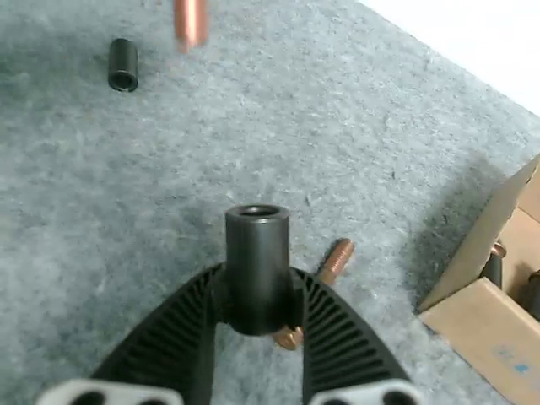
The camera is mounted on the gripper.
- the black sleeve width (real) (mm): 20
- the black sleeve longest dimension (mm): 39
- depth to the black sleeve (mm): 110
